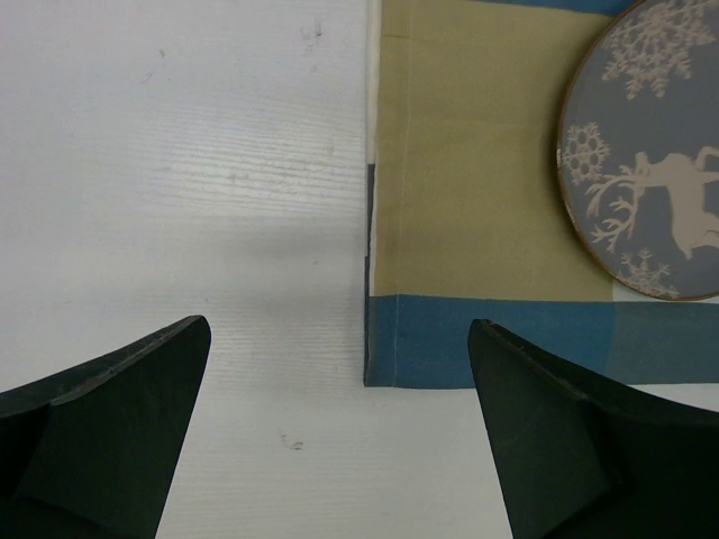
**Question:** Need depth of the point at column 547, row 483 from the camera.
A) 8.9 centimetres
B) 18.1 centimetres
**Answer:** A

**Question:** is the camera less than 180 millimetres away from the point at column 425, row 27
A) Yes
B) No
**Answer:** B

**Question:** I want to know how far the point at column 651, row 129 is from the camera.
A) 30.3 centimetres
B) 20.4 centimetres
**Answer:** A

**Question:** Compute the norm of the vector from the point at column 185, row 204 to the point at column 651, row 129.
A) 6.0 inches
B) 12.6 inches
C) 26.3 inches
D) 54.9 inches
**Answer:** B

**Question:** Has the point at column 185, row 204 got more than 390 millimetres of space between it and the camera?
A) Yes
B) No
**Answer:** B

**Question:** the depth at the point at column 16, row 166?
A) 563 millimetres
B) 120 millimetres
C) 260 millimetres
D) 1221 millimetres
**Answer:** C

